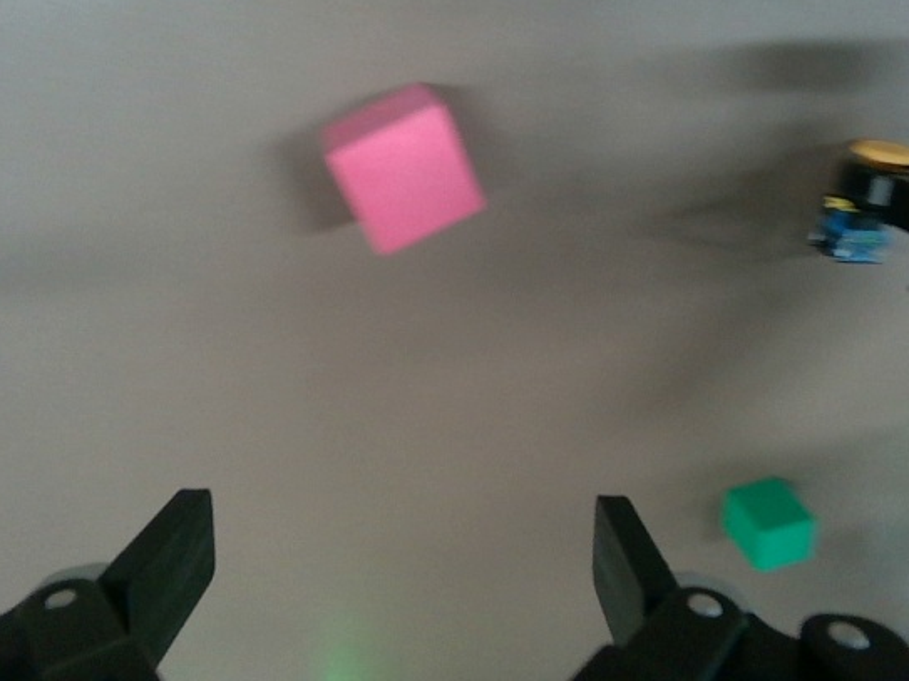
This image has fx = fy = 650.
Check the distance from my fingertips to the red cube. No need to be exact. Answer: Around 19 cm, I'd say.
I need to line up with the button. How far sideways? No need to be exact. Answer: 30 cm right, more or less.
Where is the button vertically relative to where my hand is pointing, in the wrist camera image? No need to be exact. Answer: Estimate: 13 cm up.
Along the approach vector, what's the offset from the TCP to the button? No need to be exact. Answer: About 27 cm along the axis.
